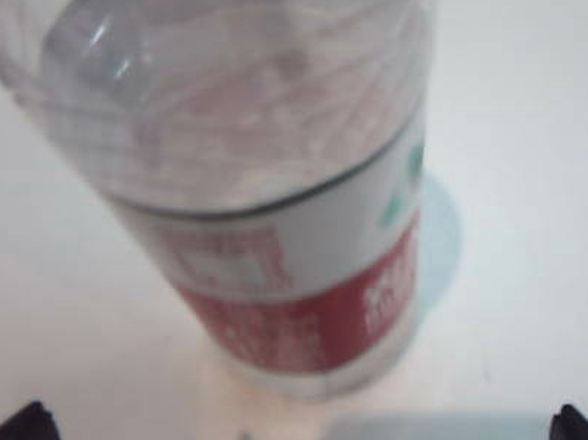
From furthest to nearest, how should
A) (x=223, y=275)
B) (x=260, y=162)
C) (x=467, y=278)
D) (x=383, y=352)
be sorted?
(x=260, y=162) > (x=467, y=278) > (x=383, y=352) > (x=223, y=275)

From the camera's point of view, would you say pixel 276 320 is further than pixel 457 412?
No

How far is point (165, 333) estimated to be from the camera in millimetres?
228

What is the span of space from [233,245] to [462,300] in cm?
12.9

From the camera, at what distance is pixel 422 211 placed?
0.766 feet

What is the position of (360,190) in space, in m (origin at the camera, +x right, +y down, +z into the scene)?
(0.010, -0.005, 0.104)

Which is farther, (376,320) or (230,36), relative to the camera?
(230,36)

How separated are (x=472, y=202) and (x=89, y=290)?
135mm

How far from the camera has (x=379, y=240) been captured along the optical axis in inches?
4.94

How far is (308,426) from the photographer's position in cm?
20.8

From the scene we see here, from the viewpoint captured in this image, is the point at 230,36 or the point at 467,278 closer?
the point at 467,278

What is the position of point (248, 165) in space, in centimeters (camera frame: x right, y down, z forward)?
(-1.7, -2.0, 25.1)

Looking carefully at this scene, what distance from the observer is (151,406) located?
0.715 feet

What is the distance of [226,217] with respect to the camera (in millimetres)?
100

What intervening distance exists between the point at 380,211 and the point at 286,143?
14.2cm

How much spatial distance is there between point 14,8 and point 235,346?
215 millimetres

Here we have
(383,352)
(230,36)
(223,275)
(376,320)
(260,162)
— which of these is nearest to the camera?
(223,275)

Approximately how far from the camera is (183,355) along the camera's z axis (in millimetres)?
223

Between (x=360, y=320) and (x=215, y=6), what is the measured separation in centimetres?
18.6

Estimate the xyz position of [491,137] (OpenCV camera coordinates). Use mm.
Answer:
(74, -31, 243)

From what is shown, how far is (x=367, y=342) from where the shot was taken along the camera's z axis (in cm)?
17.0

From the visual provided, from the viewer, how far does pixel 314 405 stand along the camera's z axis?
8.29 inches

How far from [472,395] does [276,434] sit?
0.198 ft
